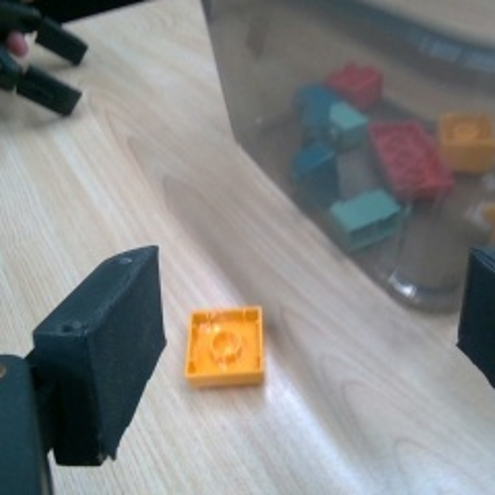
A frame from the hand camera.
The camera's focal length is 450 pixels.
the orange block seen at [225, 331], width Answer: 3.1 centimeters
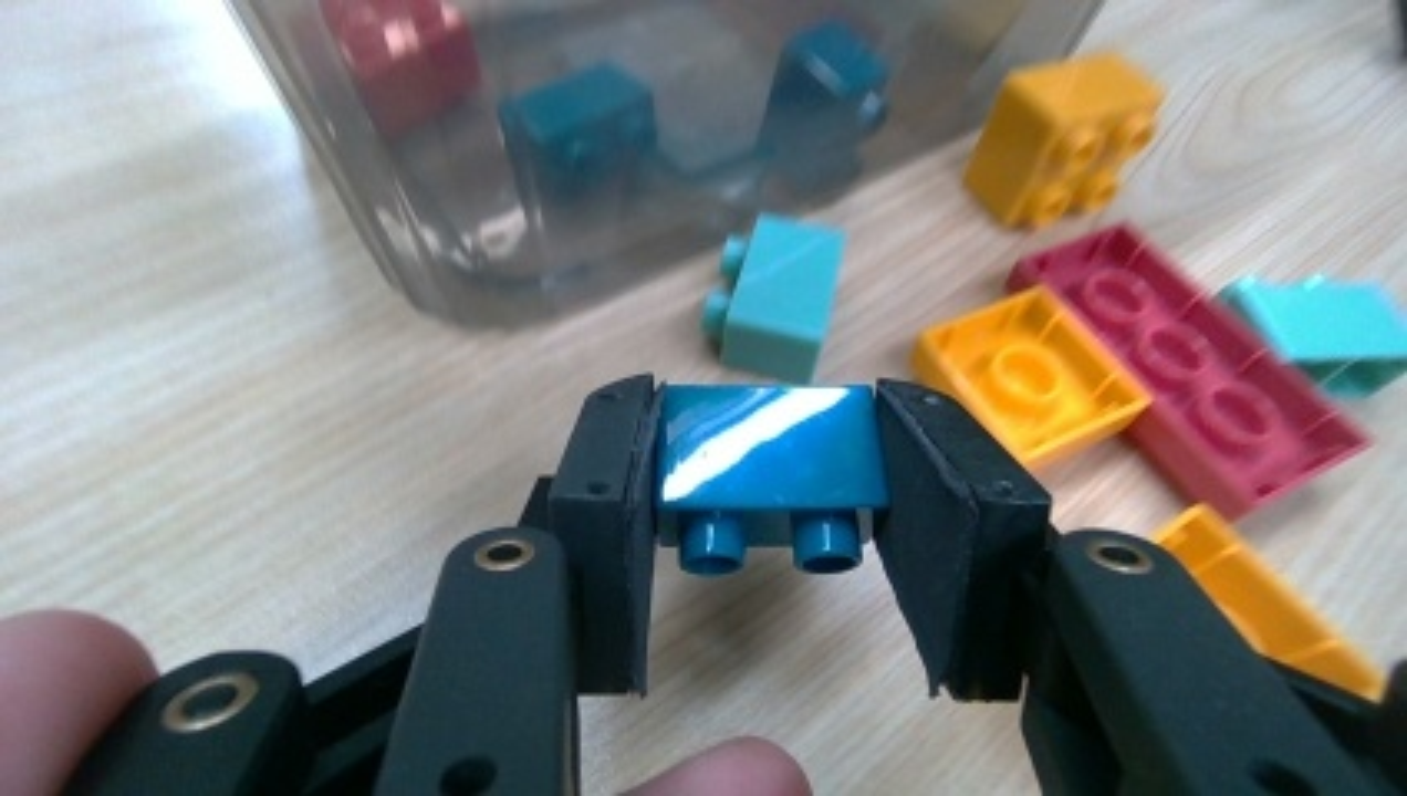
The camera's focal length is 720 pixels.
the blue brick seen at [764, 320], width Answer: 2.0 centimeters
